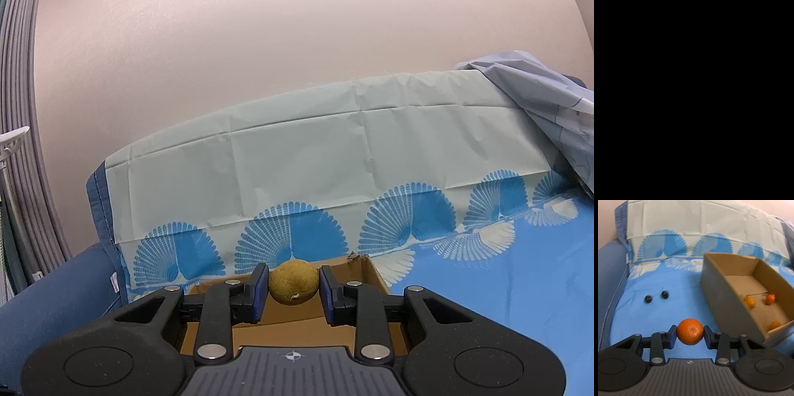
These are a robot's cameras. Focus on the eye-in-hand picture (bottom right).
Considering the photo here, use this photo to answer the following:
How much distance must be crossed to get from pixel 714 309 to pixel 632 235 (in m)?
0.534

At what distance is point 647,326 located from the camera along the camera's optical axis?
0.288m

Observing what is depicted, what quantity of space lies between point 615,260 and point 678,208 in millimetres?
408

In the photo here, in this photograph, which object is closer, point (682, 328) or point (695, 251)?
point (682, 328)

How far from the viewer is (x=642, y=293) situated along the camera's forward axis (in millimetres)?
384

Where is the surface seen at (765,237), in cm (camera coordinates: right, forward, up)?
(53.6, 64.3, 46.6)

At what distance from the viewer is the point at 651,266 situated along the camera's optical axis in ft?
1.760

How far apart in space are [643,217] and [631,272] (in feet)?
0.987

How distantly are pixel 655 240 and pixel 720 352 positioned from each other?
23.08 inches

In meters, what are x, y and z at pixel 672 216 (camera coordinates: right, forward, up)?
(-0.114, 0.460, 0.426)

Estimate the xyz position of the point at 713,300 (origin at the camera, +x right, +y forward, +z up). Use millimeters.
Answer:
(52, 336, -8)

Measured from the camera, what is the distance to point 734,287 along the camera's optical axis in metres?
0.417

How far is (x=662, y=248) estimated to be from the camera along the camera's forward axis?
1.753 ft

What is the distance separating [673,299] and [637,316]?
135 millimetres

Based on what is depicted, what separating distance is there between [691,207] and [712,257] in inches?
13.76

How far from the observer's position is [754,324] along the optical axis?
0.568 feet

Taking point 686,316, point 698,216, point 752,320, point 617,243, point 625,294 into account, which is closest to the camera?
point 752,320

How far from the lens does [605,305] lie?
0.247 m

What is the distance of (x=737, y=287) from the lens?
42.4 centimetres

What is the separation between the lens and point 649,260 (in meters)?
0.546

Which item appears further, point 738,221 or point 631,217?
point 738,221

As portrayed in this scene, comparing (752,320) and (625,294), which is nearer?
(752,320)

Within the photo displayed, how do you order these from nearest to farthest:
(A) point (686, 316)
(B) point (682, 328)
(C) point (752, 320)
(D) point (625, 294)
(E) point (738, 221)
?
(B) point (682, 328) < (C) point (752, 320) < (A) point (686, 316) < (D) point (625, 294) < (E) point (738, 221)
